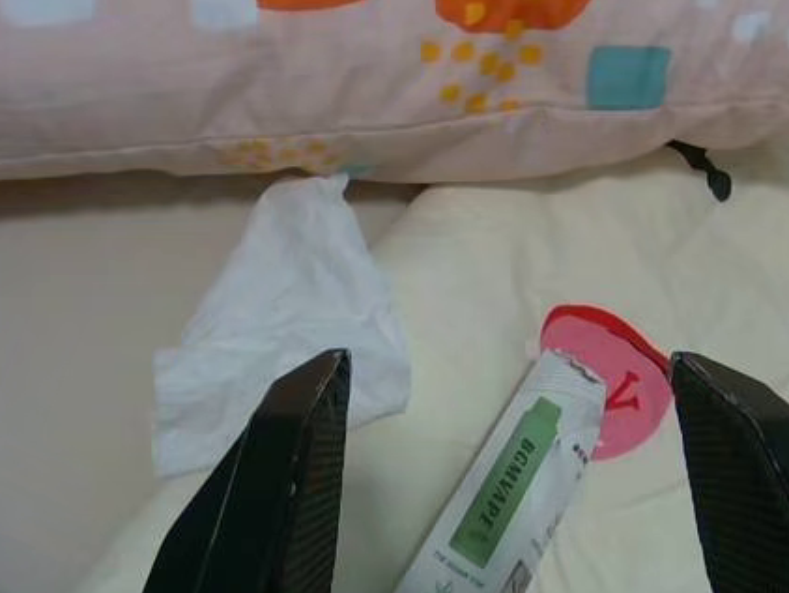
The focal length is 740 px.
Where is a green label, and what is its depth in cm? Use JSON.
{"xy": [481, 528], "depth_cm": 27.6}
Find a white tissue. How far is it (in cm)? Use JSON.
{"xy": [298, 292], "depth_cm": 30.6}
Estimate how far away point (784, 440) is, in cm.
8.4
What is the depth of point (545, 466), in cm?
29.5
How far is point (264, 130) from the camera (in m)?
0.306
